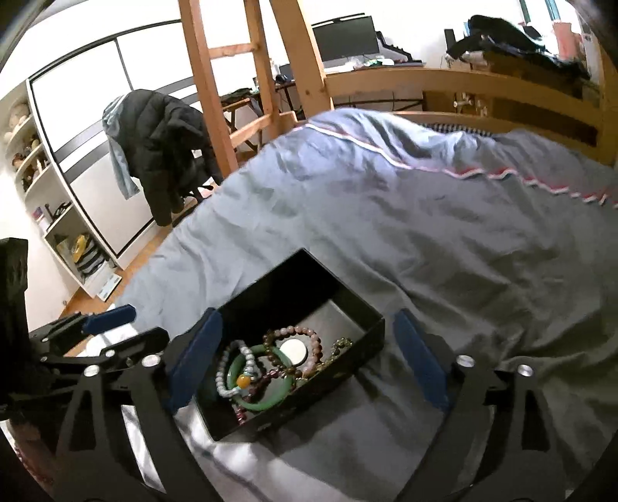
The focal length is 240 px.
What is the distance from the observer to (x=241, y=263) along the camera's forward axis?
0.327 metres

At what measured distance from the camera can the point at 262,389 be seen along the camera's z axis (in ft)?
0.712

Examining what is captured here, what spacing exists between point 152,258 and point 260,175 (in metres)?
0.238

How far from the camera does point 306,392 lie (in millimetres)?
165

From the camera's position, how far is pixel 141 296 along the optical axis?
29.2 centimetres

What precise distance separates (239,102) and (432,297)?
1778 mm

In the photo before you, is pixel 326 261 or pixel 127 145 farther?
pixel 127 145

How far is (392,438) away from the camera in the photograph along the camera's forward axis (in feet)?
0.487

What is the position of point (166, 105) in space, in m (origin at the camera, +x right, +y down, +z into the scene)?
(-0.722, -0.730, 0.888)

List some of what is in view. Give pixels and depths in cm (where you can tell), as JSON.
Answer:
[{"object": "box", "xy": [293, 281], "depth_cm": 25.9}, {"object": "wooden ladder", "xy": [216, 77]}, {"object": "black jacket", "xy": [162, 131], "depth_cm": 94.5}, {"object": "green bangle", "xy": [262, 402]}]

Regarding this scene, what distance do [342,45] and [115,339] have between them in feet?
6.368

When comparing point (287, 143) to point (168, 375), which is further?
point (287, 143)

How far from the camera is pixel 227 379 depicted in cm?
23.2

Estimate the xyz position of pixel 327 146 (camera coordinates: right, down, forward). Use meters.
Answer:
(0.035, -0.199, 0.429)

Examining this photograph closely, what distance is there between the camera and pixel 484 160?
1.143ft

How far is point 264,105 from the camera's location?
2.324ft

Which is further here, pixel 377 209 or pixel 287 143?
pixel 287 143

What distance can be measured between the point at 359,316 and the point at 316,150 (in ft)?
1.068
